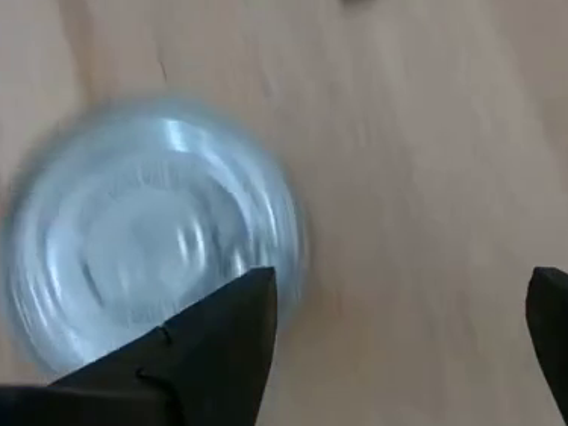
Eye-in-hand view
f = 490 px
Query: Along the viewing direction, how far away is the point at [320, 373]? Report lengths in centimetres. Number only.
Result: 15.6
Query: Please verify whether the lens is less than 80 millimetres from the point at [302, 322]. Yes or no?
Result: no
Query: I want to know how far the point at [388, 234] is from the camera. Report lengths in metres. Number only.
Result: 0.157
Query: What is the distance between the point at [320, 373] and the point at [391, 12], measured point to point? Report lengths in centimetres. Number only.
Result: 12.3
